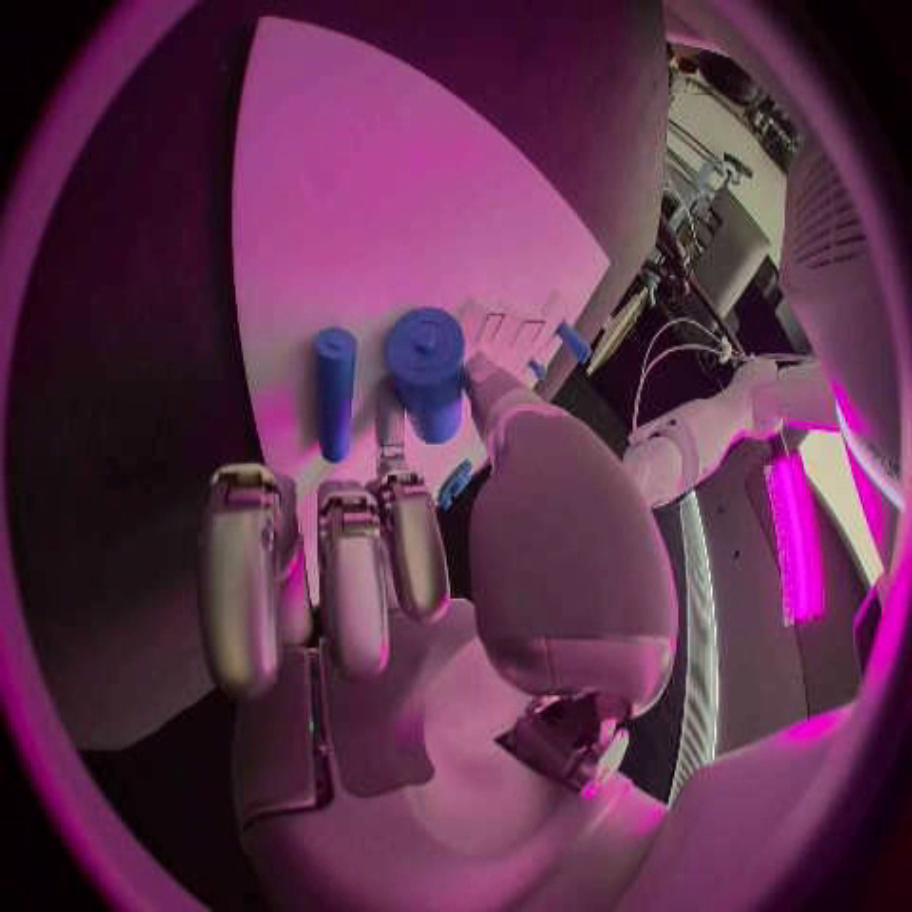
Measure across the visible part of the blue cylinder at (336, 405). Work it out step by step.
Physical span ~ 4.6 cm
Endpoints: (336, 327), (336, 460)
Span in pixels = 460 - 327 = 133 px
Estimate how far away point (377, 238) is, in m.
0.071
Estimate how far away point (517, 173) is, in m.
0.087
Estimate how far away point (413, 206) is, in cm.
7.1
